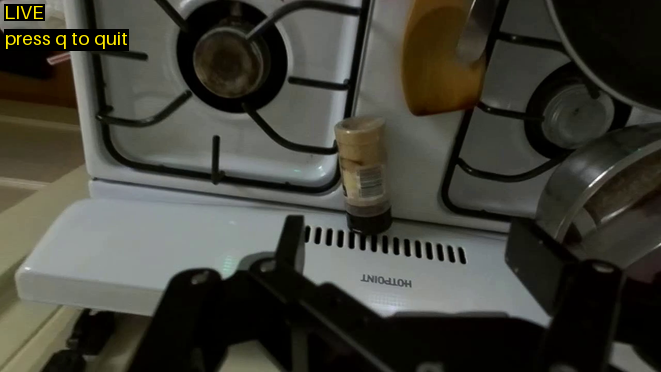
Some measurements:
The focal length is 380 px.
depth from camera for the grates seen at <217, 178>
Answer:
36.8 centimetres.
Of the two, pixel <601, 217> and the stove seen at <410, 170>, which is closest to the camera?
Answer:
Looks like pixel <601, 217>.
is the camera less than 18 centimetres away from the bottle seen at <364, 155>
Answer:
no
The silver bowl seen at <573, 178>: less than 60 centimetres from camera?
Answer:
yes
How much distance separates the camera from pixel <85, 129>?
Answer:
Looks like 35.4 centimetres.
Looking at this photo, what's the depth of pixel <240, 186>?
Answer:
Somewhere near 37.6 centimetres.
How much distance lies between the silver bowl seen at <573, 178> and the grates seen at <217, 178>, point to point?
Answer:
approx 30.0 centimetres
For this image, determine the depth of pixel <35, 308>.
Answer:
Around 39.2 centimetres.
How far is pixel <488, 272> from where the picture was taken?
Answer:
Its depth is about 35.5 centimetres.
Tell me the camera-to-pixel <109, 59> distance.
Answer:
That's 33.6 centimetres.
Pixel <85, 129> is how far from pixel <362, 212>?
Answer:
Just about 26.8 centimetres.
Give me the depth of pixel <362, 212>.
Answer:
The camera is 34.0 centimetres from pixel <362, 212>.
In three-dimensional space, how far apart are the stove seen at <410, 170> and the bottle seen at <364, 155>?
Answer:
Straight line: 7.2 centimetres.
